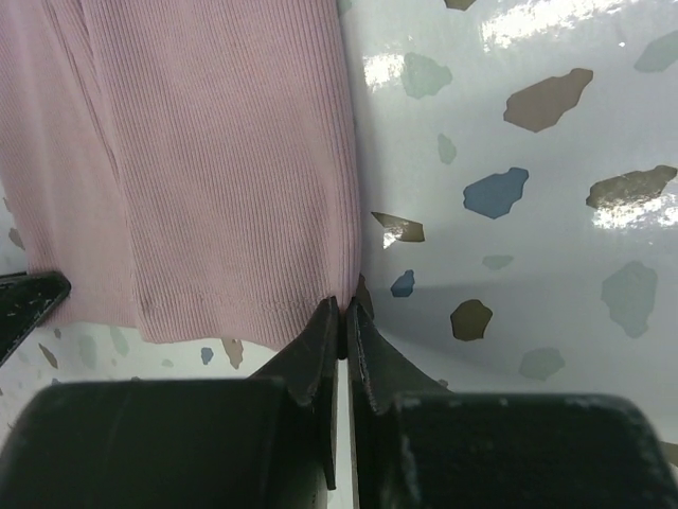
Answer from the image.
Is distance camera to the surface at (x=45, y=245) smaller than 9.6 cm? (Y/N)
N
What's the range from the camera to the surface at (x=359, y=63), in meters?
0.121
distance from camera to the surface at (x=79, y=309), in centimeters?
22.5
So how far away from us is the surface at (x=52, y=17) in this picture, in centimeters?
16.2
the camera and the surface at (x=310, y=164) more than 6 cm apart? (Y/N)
Y
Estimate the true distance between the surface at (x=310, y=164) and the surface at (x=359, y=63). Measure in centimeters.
3.4
